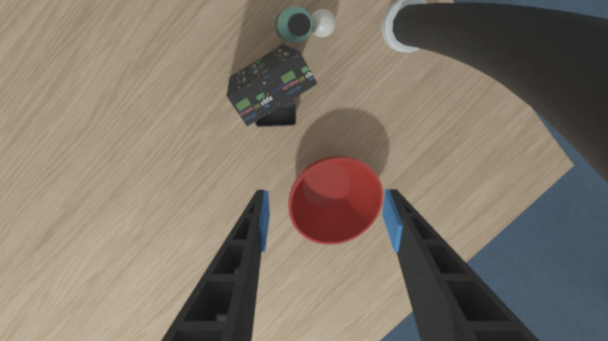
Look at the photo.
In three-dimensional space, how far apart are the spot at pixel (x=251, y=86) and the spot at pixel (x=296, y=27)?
11 centimetres

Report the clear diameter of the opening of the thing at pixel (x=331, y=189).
16 centimetres

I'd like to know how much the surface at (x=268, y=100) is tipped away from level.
0 deg

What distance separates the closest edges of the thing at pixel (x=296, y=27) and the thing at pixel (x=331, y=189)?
20 centimetres

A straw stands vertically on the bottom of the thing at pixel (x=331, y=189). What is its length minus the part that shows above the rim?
7 centimetres

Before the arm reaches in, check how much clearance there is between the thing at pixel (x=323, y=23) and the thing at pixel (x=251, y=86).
5 centimetres

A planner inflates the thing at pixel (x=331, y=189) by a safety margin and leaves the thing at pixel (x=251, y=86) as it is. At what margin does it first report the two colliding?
14 centimetres

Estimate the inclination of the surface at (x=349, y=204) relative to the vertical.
35 deg

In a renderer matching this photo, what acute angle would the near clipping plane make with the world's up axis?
64 deg

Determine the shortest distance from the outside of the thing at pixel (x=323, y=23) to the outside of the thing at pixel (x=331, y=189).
20 centimetres

